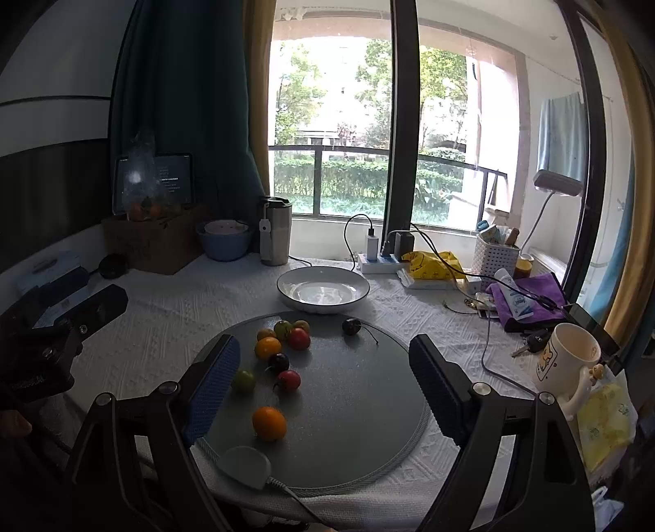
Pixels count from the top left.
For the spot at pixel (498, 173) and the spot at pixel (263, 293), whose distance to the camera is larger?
the spot at pixel (498, 173)
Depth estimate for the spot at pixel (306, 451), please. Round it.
0.2 m
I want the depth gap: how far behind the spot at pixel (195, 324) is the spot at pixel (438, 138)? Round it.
1.4 m
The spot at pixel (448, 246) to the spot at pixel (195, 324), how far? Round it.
2.1 m
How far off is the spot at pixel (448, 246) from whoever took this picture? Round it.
2.0 m
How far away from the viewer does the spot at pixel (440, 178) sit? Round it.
2.0 m
